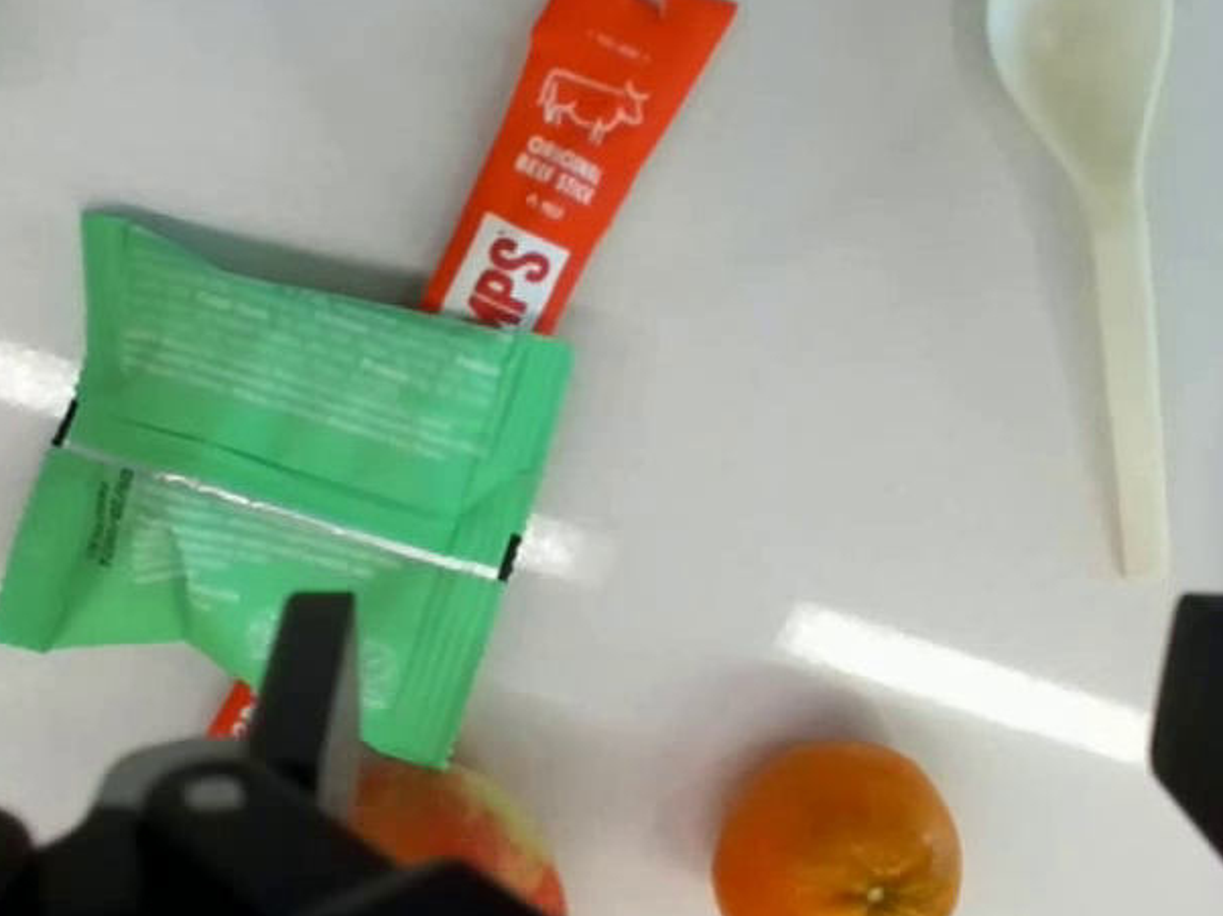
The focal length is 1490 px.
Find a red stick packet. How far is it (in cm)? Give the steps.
Position in the image: (628, 33)
Opposite edges: (504, 121), (634, 180)
Apparent size = sqrt((634 - 504)^2 + (180 - 121)^2) = 143 px
Physical size ≈ 2.9 cm
Depth = focal length * physical size / apparent size = 1490 * 2.9 / 143 = 30.2 cm
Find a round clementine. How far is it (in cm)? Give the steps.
Position in the image: (835, 849)
Opposite edges: (716, 857), (959, 857)
Apparent size = 959 - 716 = 243 px
Physical size ≈ 5.1 cm
Depth = focal length * physical size / apparent size = 1490 * 5.1 / 243 = 31.3 cm
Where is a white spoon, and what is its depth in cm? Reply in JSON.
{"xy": [1079, 3], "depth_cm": 29.4}
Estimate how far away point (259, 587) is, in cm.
29.5
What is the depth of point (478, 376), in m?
0.291
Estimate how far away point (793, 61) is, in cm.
30.0
